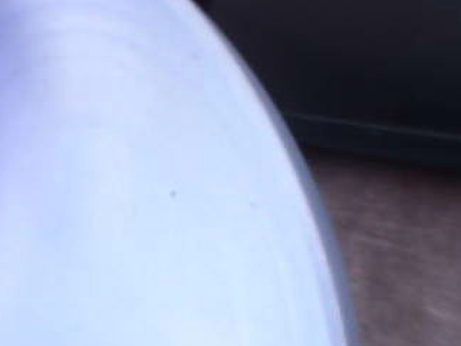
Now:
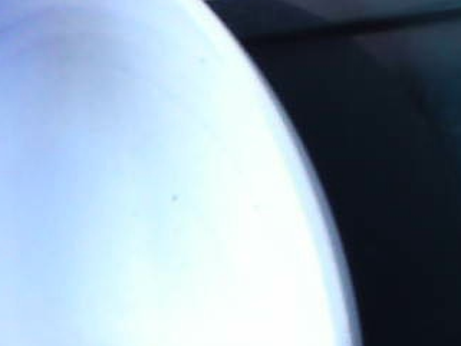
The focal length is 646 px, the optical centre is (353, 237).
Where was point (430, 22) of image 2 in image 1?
out of view
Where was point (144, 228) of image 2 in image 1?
out of view
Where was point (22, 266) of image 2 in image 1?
out of view
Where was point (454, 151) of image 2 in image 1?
out of view
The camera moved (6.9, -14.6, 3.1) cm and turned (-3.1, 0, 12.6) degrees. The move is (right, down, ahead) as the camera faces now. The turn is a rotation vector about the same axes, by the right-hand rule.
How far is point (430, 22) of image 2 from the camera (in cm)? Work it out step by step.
Match in image 1: out of view, so can't triangulate
Depth by eye ≈ 12.3 cm
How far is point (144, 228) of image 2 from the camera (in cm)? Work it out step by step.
Match in image 1: out of view, so can't triangulate
Depth by eye ≈ 16.0 cm
